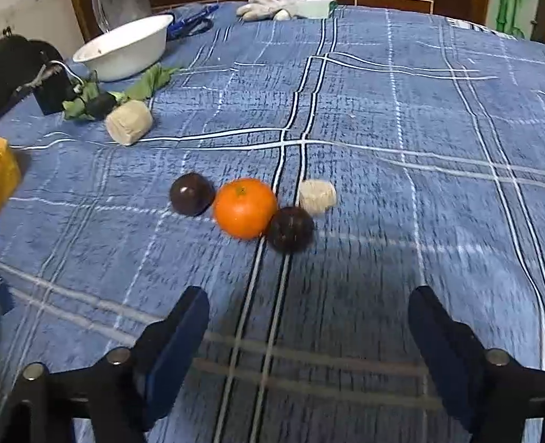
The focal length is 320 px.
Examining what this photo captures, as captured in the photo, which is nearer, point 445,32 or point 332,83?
point 332,83

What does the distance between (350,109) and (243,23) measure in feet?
1.01

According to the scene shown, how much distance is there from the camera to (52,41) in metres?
1.09

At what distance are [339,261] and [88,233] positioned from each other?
17.1cm

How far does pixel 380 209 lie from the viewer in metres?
0.18

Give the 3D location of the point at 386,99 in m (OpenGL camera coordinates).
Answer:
(0.099, 0.108, -0.261)

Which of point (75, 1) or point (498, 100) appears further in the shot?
point (75, 1)

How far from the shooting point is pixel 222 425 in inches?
4.78

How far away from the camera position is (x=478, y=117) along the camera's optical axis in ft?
0.76

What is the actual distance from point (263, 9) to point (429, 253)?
0.47 m

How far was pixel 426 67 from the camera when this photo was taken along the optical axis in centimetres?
29.3

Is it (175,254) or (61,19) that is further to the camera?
(61,19)

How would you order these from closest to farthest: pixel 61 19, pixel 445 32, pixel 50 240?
pixel 50 240 → pixel 445 32 → pixel 61 19

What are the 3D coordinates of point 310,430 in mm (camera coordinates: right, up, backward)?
(14, -88, -115)

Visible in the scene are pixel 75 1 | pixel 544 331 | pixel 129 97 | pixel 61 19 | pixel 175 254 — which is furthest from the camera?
pixel 61 19

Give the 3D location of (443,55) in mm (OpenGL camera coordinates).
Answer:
(197, 196, -307)

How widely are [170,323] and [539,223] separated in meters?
0.21

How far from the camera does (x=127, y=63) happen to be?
0.35 meters

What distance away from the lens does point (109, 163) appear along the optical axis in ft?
0.81

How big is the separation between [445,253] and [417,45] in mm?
301

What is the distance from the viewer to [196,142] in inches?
9.82

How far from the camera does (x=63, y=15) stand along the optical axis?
3.575 feet

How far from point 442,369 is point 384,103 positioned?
0.779 ft
